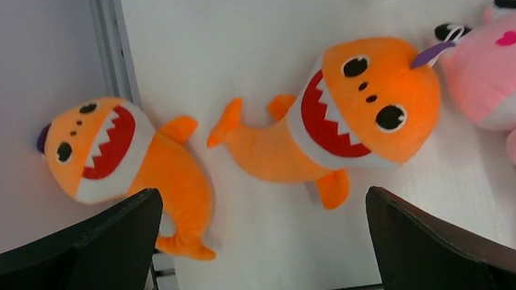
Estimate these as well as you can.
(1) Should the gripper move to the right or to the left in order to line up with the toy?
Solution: Right.
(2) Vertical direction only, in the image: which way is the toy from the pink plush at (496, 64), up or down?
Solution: Down.
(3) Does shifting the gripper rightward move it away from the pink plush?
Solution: No.
